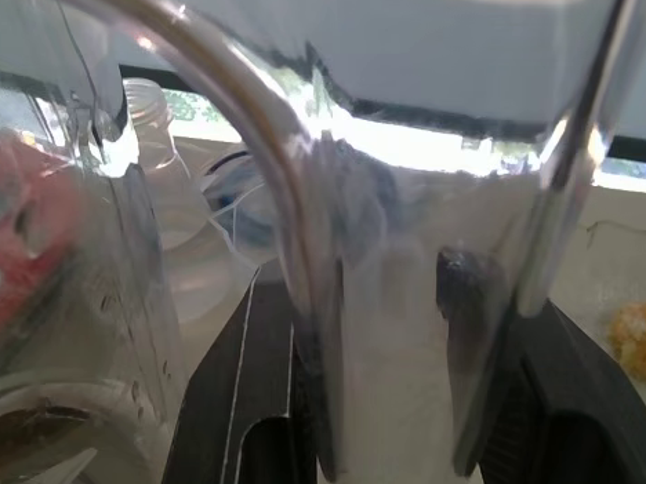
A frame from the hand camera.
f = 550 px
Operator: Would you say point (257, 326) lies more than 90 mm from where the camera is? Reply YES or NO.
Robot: NO
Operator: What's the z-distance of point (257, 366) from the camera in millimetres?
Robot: ~66 mm
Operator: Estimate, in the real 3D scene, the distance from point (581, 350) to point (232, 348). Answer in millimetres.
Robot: ~46 mm
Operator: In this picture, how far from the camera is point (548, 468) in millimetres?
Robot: ~67 mm
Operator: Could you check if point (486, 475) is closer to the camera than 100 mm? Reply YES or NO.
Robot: YES
